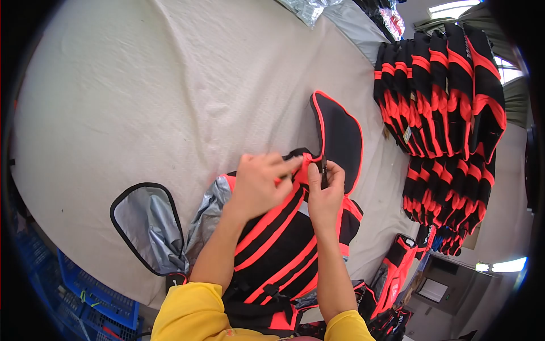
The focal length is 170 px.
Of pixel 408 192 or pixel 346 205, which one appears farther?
pixel 408 192

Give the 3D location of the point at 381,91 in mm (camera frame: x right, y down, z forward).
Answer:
(458, -326, 576)

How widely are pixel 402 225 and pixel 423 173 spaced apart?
334 mm

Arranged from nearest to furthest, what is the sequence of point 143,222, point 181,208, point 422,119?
point 143,222 < point 181,208 < point 422,119

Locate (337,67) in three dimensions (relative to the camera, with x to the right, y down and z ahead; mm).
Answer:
(231, -359, 510)

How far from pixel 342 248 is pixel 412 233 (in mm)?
932

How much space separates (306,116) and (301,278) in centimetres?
45.0

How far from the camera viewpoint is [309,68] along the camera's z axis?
0.462m

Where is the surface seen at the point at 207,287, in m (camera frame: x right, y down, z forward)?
(-0.130, 0.237, 0.270)

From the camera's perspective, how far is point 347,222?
1.669 ft

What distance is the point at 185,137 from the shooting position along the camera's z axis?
1.176 ft

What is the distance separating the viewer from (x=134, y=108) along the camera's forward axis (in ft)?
1.028

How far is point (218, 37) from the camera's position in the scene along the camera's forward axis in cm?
35.6

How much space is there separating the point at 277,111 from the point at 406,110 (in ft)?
1.734

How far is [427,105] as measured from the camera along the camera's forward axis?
398 mm

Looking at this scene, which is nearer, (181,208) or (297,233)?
(181,208)

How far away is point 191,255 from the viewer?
351 millimetres

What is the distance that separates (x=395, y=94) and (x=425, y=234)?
1245 millimetres

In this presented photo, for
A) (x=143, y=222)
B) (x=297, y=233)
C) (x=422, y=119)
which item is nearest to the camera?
(x=143, y=222)

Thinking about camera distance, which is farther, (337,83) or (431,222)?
(431,222)

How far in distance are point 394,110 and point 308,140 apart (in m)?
0.432

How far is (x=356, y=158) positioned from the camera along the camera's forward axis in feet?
1.729

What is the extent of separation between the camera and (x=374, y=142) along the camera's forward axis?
0.608 meters
